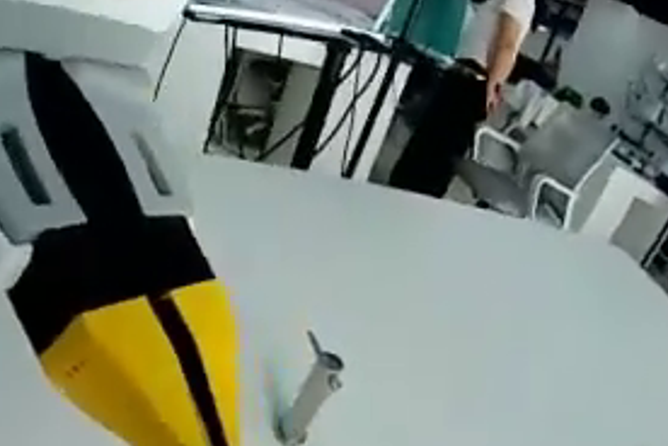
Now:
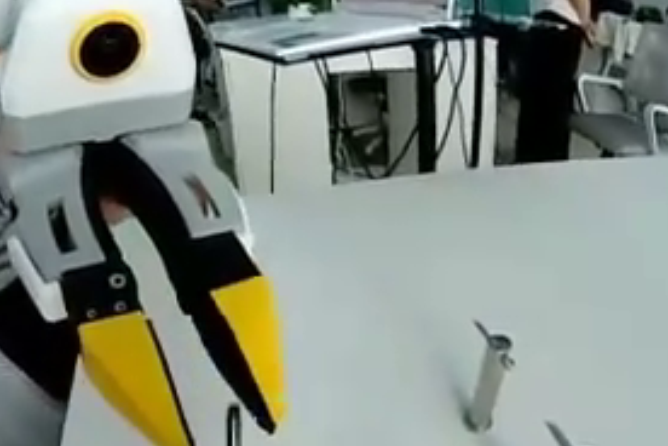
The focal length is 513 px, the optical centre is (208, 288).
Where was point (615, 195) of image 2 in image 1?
[495, 251]
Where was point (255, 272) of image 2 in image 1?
moved
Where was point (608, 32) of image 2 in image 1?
[523, 98]
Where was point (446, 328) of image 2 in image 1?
[278, 328]
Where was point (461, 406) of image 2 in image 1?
[274, 412]
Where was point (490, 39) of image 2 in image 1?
[405, 65]
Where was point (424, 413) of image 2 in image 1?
hidden
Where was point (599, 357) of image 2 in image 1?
[428, 400]
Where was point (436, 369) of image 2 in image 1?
[257, 367]
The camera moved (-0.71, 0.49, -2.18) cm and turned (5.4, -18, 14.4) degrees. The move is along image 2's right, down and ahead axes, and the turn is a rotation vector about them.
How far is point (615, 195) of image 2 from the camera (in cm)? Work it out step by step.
In image 1: (495, 251)
Lens distortion: too large to triangulate
Estimated depth: about 47.7 cm
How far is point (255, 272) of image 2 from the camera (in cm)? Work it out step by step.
In image 1: it moved, so can't triangulate
Estimated depth: about 17.2 cm
